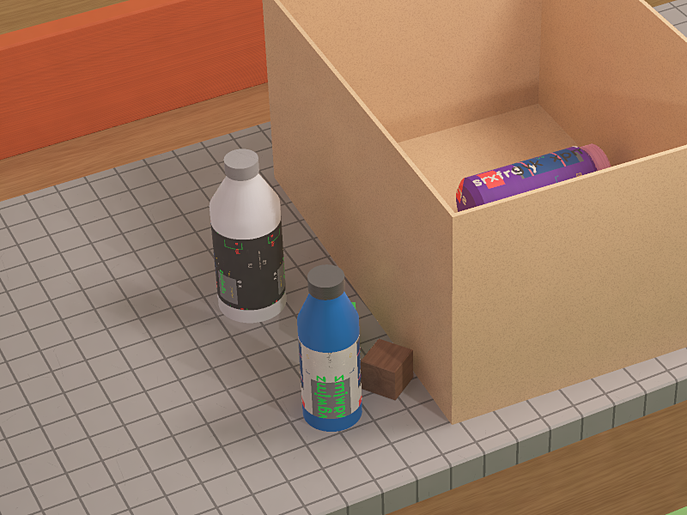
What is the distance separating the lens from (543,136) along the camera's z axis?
76.32 inches

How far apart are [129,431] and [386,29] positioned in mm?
491

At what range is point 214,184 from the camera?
6.218 feet

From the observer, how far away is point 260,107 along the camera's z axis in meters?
3.477

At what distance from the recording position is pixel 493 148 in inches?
75.73

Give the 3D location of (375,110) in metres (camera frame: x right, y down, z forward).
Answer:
(0.032, -0.147, 1.902)

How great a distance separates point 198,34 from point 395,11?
1606 mm

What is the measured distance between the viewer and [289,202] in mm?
1867

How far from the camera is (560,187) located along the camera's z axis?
59.24 inches

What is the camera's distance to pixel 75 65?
3329 millimetres

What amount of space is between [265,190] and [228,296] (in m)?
0.112

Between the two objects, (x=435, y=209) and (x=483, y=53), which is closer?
(x=435, y=209)

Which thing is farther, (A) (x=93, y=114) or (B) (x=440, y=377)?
(A) (x=93, y=114)

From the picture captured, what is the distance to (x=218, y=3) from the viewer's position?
3.392 meters

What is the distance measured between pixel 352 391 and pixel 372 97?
40.5 centimetres

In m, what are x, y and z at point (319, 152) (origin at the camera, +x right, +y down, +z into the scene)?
(-0.022, -0.096, 1.742)

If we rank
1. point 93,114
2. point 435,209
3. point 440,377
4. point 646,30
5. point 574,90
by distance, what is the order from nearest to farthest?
1. point 435,209
2. point 440,377
3. point 646,30
4. point 574,90
5. point 93,114
